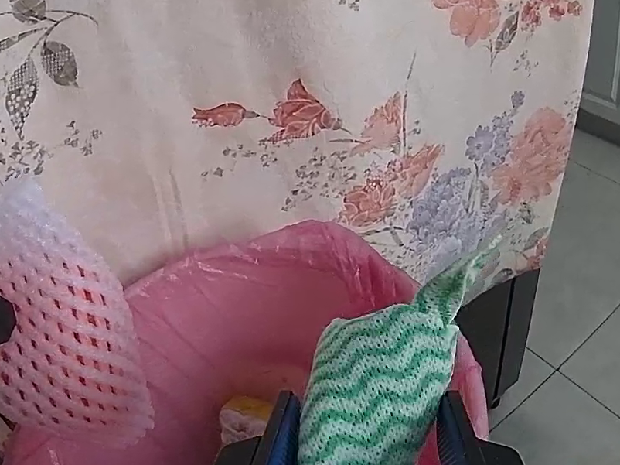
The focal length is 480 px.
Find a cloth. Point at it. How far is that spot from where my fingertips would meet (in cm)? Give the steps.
Where the fingertips would meet: at (370, 422), depth: about 12.9 cm
Cloth: at (379, 377), depth: about 10.7 cm
Ahead = object depth - fingertip depth = 10.7 - 12.9 = -2.2 cm
Right of the fingertips: about 0.2 cm
Down from the fingertips: about -1.7 cm
Total distance = sqrt(ahead^2 + right^2 + down^2) = sqrt((-2.2)^2 + 0.2^2 + (-1.7)^2) = 2.8 cm
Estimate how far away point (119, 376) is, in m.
0.168
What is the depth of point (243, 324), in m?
0.309
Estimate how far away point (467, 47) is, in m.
0.360
